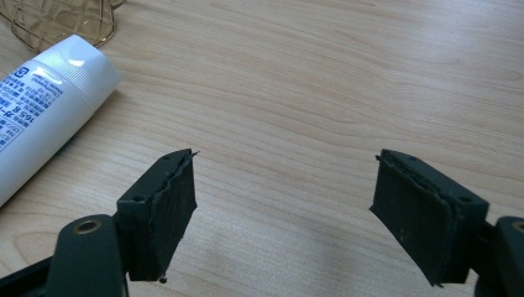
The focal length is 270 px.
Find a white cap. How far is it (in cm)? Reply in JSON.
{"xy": [77, 61], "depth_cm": 14.3}
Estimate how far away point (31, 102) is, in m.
0.129
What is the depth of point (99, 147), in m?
0.154
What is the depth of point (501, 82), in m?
0.193
